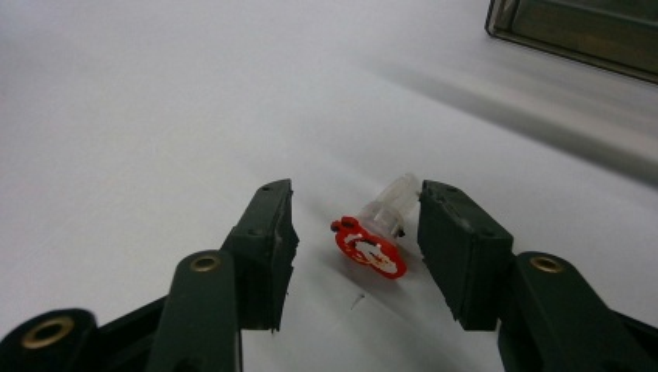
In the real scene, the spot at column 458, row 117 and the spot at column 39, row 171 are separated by 20 centimeters, point to point.
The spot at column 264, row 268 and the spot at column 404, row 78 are 12 centimeters apart.
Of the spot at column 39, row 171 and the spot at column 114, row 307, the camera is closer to the spot at column 114, row 307.
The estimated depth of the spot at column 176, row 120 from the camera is 17 centimeters.
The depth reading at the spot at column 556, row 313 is 5 centimeters.
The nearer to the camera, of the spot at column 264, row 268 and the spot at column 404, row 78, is the spot at column 264, row 268.
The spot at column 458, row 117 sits 14 centimeters from the camera.
